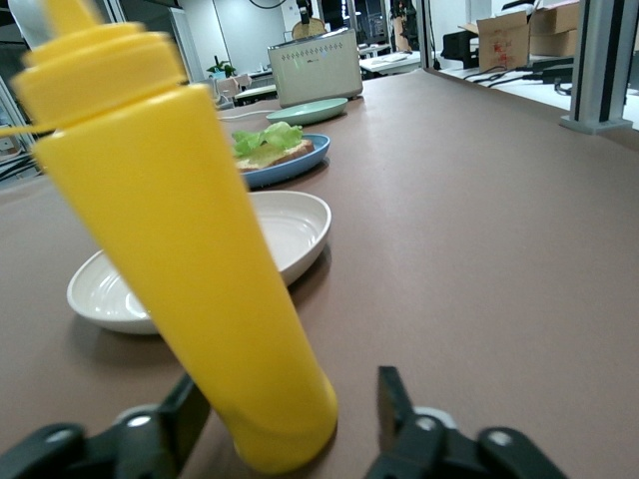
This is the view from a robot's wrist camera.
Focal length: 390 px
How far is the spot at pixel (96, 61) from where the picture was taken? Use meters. Roughly 0.078 m.
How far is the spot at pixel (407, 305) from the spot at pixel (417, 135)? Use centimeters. Close to 41.9 cm.
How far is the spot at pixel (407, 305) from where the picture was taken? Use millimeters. 217 mm.
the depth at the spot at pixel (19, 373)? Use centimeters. Estimated at 23.1 cm.
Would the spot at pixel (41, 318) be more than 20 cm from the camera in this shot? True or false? true
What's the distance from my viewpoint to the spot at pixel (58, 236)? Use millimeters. 478 mm or so.
